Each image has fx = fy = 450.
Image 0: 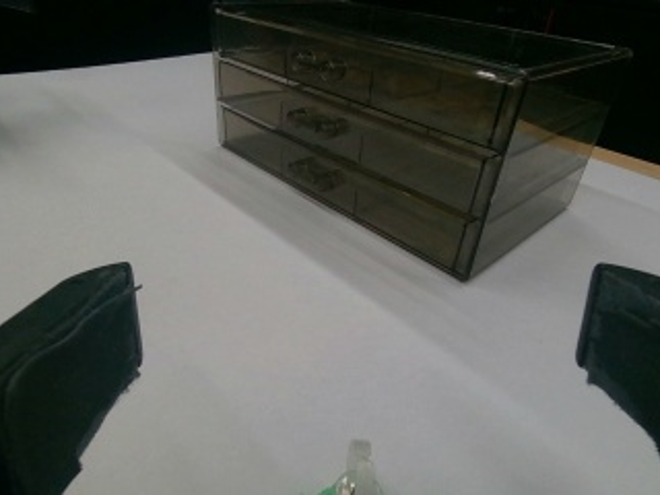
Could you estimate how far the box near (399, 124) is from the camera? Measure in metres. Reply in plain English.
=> The box near (399, 124) sits 0.228 m from the camera.
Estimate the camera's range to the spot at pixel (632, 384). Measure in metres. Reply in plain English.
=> Measured from the camera, the spot at pixel (632, 384) is 0.075 m away.
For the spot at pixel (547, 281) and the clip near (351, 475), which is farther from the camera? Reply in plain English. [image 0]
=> Of the spot at pixel (547, 281) and the clip near (351, 475), the one farther from the camera is the spot at pixel (547, 281).
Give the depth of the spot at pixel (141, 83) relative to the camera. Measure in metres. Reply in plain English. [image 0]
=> The spot at pixel (141, 83) has a depth from the camera of 0.512 m.
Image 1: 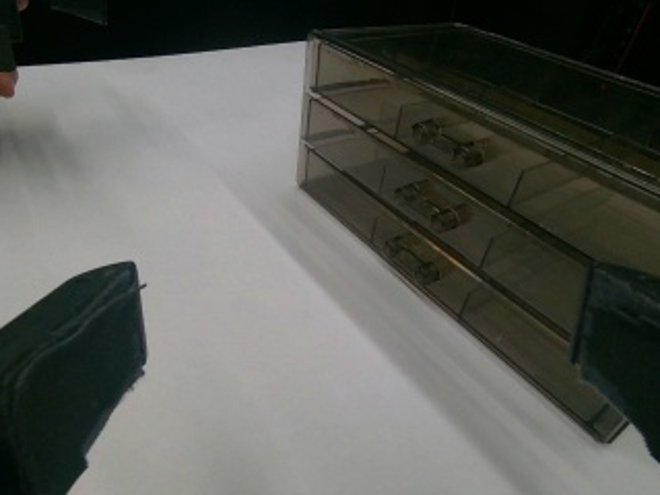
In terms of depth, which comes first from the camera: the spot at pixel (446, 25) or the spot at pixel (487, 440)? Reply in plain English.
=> When the spot at pixel (446, 25) and the spot at pixel (487, 440) are compared by distance to the camera, the closer is the spot at pixel (487, 440).
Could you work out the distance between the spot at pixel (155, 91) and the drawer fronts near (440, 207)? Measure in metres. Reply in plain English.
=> The straight-line distance between the spot at pixel (155, 91) and the drawer fronts near (440, 207) is 0.343 m.
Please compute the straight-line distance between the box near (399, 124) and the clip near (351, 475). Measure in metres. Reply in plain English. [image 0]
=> In the real scene, the box near (399, 124) and the clip near (351, 475) are separated by 0.163 m, point to point.
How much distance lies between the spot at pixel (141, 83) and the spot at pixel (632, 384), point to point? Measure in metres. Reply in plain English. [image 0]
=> The spot at pixel (141, 83) and the spot at pixel (632, 384) are 0.555 m apart.
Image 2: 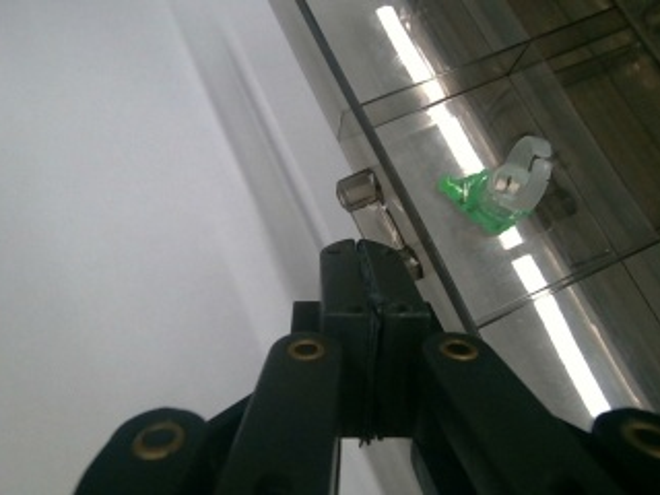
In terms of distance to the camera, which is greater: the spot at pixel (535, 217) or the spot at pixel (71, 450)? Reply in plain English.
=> As for the spot at pixel (535, 217) and the spot at pixel (71, 450), the farther away is the spot at pixel (535, 217).
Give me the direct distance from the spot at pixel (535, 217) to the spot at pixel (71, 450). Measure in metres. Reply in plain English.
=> In the real scene, the spot at pixel (535, 217) and the spot at pixel (71, 450) are separated by 0.187 m, point to point.
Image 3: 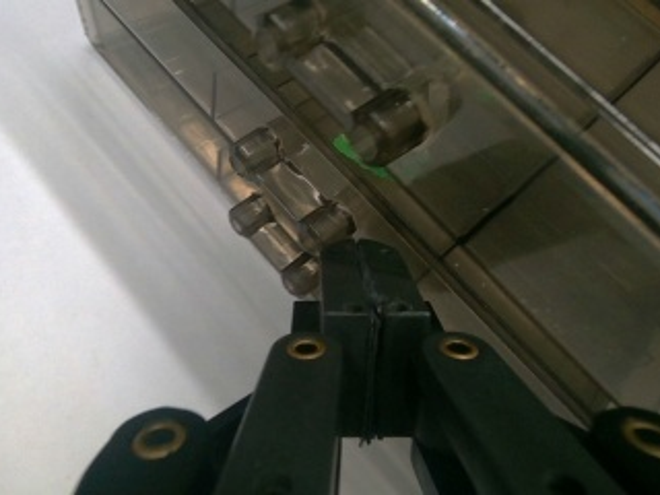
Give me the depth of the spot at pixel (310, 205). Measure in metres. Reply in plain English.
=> The distance between the lens and the spot at pixel (310, 205) is 0.097 m.
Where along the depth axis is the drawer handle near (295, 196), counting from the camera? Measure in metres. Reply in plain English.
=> The camera sees the drawer handle near (295, 196) at a depth of 0.098 m.
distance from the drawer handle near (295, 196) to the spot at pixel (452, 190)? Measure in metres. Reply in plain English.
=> The drawer handle near (295, 196) and the spot at pixel (452, 190) are 0.034 m apart.
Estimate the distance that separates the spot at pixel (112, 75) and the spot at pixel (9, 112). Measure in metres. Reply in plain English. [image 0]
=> Measured point to point, the spot at pixel (112, 75) and the spot at pixel (9, 112) are 0.164 m apart.
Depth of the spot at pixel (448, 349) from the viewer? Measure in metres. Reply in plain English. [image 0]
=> The picture puts the spot at pixel (448, 349) at a depth of 0.190 m.
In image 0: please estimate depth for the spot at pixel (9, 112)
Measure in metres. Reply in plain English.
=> The camera is separated from the spot at pixel (9, 112) by 0.404 m.
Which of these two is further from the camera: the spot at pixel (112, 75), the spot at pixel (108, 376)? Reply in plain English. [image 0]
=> Of the spot at pixel (112, 75) and the spot at pixel (108, 376), the more distant from the viewpoint is the spot at pixel (112, 75).
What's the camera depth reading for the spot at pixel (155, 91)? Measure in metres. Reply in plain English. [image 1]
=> Looking through the camera, the spot at pixel (155, 91) is about 0.439 m away.
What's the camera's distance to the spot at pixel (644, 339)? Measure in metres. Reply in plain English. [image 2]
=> From where the picture was taken, the spot at pixel (644, 339) is about 0.162 m away.
